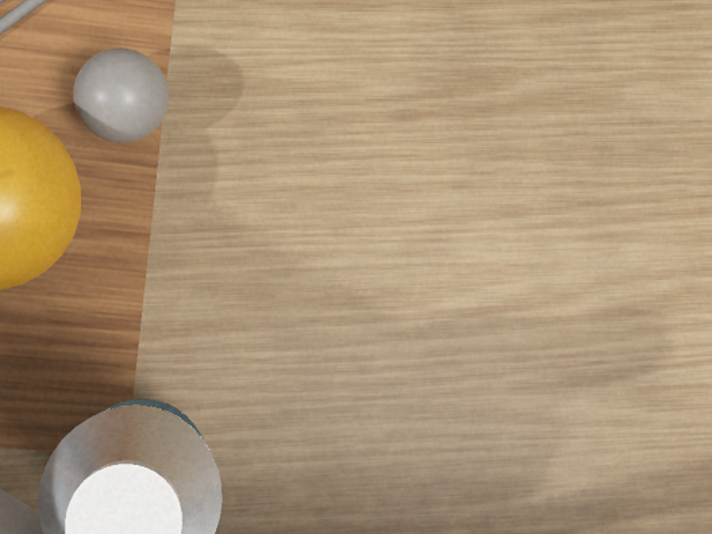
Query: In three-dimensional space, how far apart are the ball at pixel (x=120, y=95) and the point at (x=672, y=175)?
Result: 258 millimeters
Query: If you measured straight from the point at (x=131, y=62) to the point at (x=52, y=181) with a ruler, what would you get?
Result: 64 millimeters
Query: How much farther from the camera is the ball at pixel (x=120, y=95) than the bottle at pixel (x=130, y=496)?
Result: 148 millimeters
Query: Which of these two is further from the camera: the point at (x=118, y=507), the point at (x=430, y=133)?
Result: the point at (x=430, y=133)
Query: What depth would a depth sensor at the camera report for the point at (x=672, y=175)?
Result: 505 millimeters
